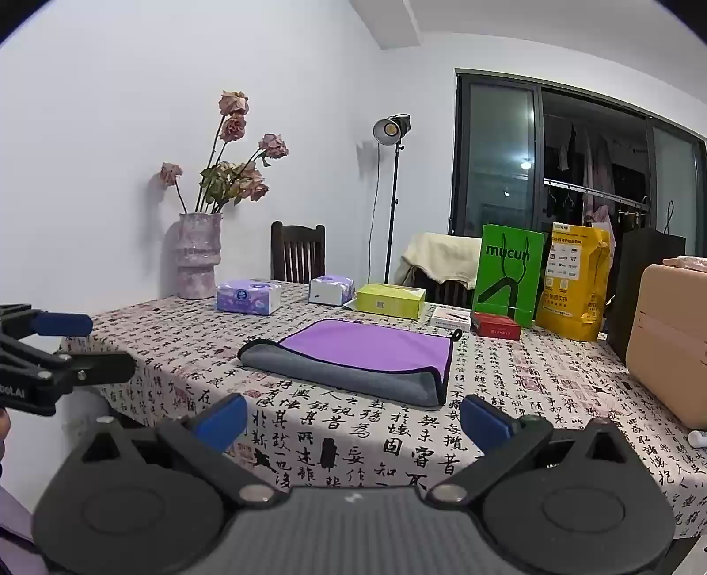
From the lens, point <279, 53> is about 41 inches away.
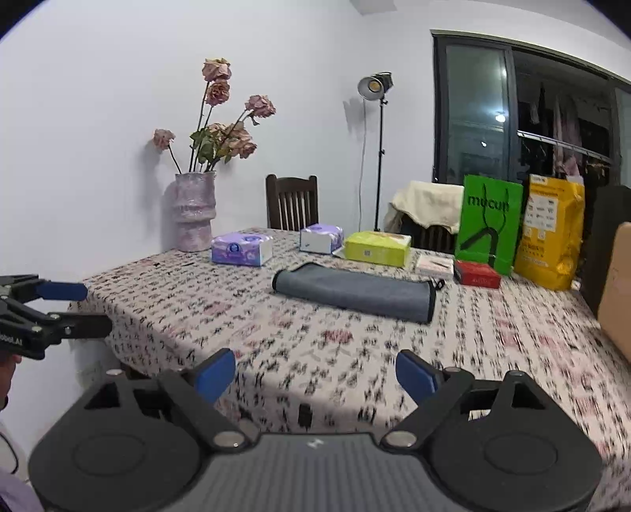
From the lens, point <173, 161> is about 31 inches away.
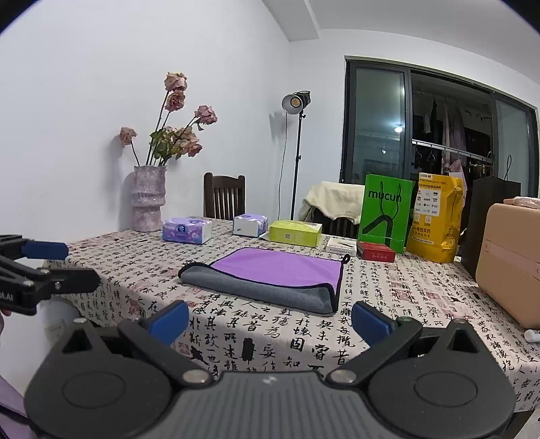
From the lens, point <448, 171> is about 105 inches away.
